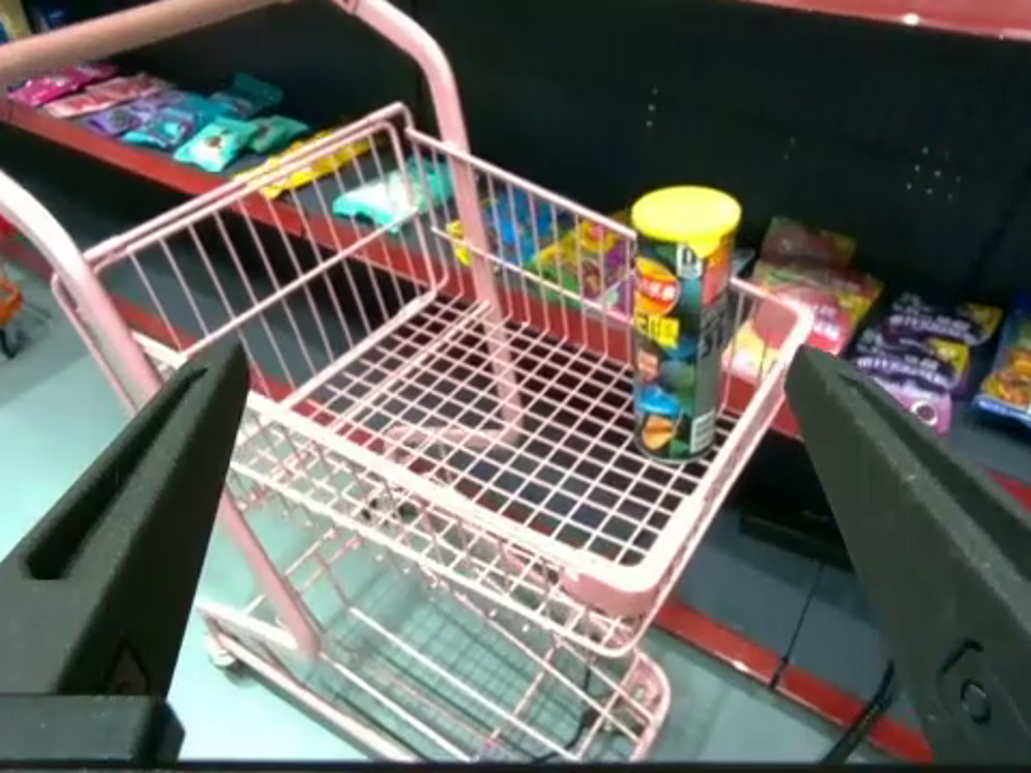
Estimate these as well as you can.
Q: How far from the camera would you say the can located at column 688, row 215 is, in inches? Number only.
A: 18.5
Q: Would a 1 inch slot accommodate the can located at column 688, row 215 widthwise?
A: No.
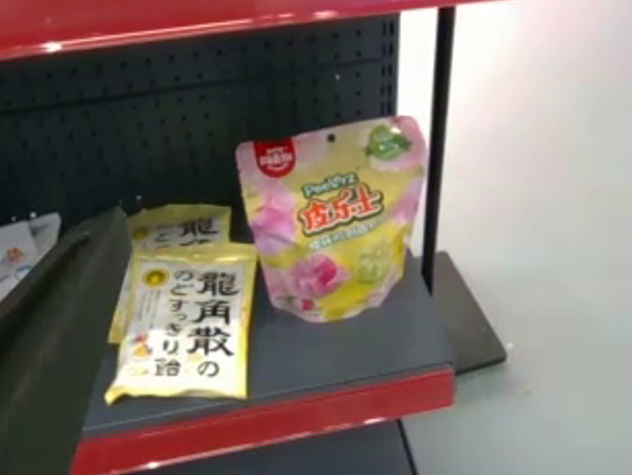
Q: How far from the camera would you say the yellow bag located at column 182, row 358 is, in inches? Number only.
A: 25.5
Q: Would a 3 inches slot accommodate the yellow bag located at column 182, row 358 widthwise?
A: No.
